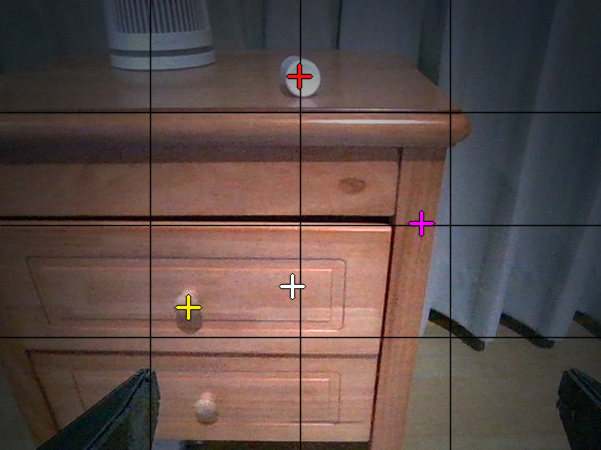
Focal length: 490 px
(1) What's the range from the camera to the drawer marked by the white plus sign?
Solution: 46.6 centimeters
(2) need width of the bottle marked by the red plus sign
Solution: 3.4 centimeters
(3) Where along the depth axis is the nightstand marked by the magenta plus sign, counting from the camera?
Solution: 44.1 centimeters
